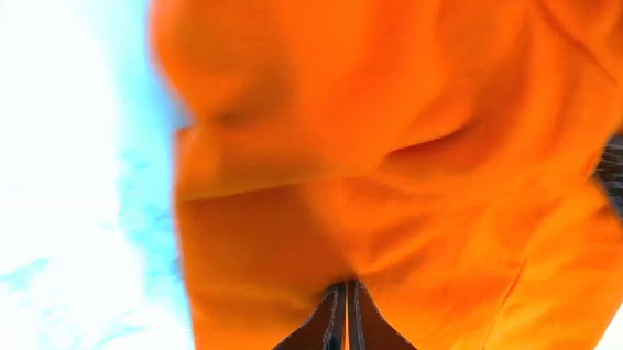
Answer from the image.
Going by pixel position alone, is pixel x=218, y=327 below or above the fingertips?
Below.
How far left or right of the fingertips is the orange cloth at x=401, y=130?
Right: 1.6 cm.
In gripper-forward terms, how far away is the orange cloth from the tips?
2.0 cm.
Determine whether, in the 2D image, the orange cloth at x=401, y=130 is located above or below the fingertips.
Above.
